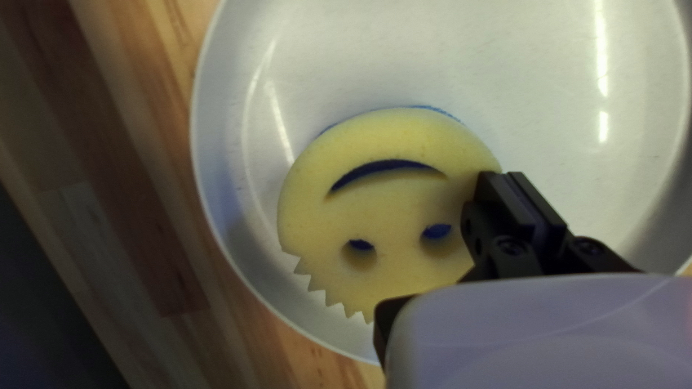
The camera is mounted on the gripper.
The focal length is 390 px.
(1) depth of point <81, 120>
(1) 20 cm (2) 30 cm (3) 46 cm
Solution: 1
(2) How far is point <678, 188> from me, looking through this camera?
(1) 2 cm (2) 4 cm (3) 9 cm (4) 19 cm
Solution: 4
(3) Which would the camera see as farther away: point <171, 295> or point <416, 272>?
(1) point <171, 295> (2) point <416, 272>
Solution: 1
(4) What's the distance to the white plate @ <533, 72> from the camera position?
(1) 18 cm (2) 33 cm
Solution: 1
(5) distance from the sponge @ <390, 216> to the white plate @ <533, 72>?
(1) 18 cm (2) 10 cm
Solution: 2
